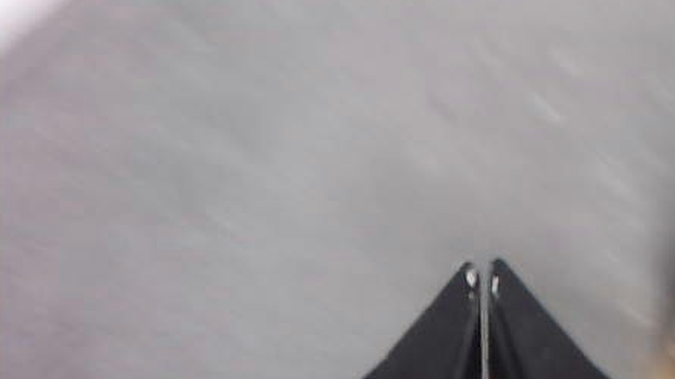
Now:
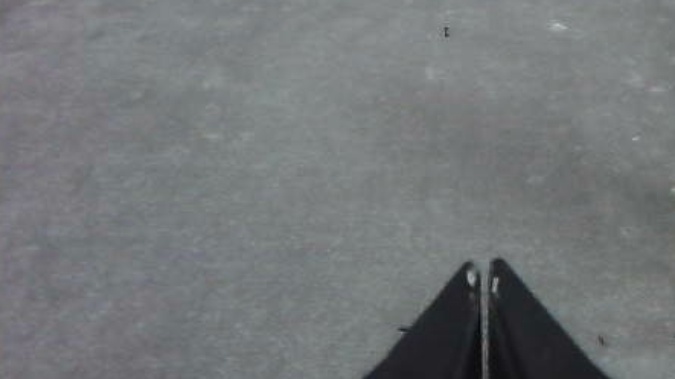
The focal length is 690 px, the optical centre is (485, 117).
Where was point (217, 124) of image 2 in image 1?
[226, 201]
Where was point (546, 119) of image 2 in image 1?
[522, 222]
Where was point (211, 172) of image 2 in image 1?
[216, 256]
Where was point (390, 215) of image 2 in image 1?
[369, 317]
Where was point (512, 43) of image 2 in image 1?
[504, 130]
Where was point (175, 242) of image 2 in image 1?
[180, 329]
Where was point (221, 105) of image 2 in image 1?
[232, 181]
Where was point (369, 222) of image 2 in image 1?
[350, 324]
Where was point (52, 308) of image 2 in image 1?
out of view
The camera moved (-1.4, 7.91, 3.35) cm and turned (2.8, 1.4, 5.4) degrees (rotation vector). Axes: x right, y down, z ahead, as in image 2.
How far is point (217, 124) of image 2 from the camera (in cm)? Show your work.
Match in image 1: (226, 201)
Lens distortion: small
Corrected for the turn = (226, 201) rotated by (-2.8, -1.4, -5.4) degrees = (215, 262)
Parallax in y = 262 - 124 = 138 px
Pixels from centre = 262 - 117 = 145 px
Depth = (focal length × move down - pixels from centre × move ahead) / parallax = (690 × 7.91 - 145 × 3.35) / 138 = (5457.9 - 485.75) / 138 = 4972.15 / 138 = 36.0 cm
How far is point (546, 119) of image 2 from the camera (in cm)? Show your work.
Match in image 1: (522, 222)
Lens distortion: small
Corrected for the turn = (522, 222) rotated by (-2.8, -1.4, -5.4) degrees = (517, 253)
Parallax in y = 253 - 119 = 134 px
Pixels from centre = 253 - 117 = 136 px
Depth = (focal length × move down - pixels from centre × move ahead) / parallax = (690 × 7.91 - 136 × 3.35) / 134 = (5457.9 - 455.6) / 134 = 5002.3 / 134 = 37.3 cm
